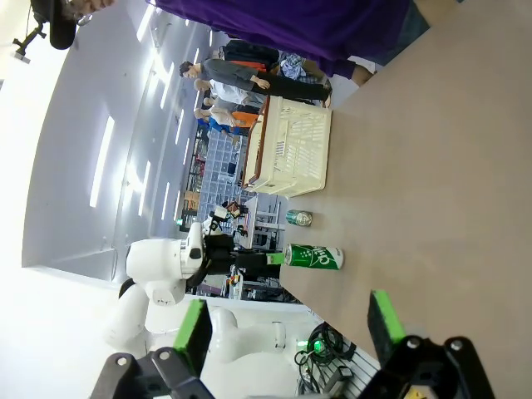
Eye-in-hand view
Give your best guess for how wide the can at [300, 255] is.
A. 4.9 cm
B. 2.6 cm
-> A. 4.9 cm
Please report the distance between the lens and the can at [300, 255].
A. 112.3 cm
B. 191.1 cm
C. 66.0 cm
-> C. 66.0 cm
